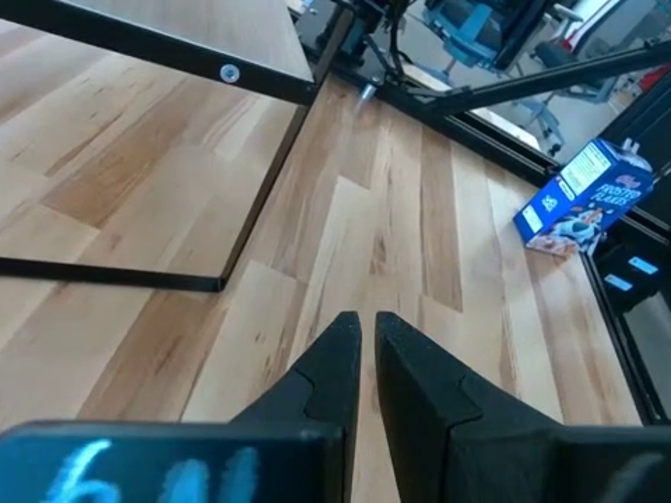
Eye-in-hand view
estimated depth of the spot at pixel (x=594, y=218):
47.5 cm.
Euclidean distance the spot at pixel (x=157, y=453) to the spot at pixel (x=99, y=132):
34.0 cm.
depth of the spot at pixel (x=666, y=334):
242.8 cm.
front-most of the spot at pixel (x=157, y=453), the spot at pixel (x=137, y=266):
The spot at pixel (x=157, y=453).
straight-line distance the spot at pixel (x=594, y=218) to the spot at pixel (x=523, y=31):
249.5 cm.
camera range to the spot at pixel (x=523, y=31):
252.4 cm.
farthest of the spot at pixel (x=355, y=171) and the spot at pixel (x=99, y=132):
The spot at pixel (x=355, y=171).
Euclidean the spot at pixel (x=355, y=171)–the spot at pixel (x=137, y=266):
23.9 cm.
